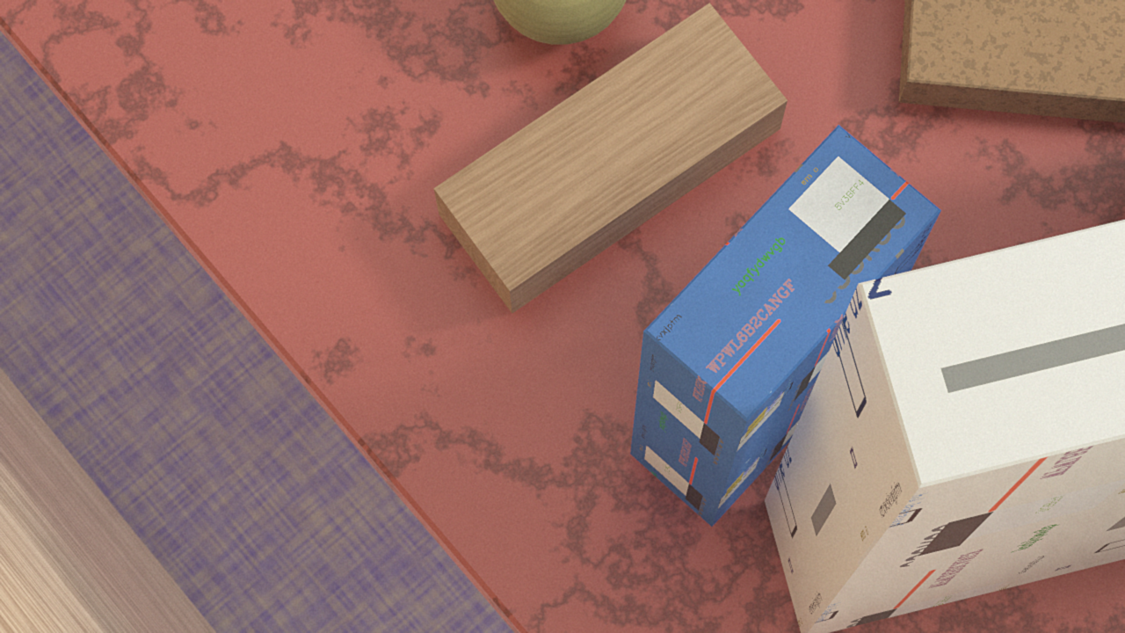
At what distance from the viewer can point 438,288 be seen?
2.759 feet

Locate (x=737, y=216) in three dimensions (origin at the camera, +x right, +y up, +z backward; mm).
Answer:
(69, 39, -848)

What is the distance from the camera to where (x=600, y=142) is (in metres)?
0.824

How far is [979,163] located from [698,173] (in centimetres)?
11.4

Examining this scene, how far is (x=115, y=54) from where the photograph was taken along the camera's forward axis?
0.869m

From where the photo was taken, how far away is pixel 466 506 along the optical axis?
817 mm

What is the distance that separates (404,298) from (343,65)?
3.98 inches

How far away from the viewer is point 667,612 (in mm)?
806

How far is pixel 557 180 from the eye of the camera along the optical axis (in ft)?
2.691

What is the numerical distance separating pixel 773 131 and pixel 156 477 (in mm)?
810

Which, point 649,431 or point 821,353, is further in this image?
point 649,431

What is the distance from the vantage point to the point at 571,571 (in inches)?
31.91

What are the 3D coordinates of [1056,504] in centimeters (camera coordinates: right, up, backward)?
(14.1, -5.4, -61.7)

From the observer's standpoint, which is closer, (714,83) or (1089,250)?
(1089,250)

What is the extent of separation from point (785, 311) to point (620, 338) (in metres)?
0.187

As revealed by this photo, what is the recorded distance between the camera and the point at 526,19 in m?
0.832

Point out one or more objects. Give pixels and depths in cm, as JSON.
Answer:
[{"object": "block", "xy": [610, 157], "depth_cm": 82.3}]

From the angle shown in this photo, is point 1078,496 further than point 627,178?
No
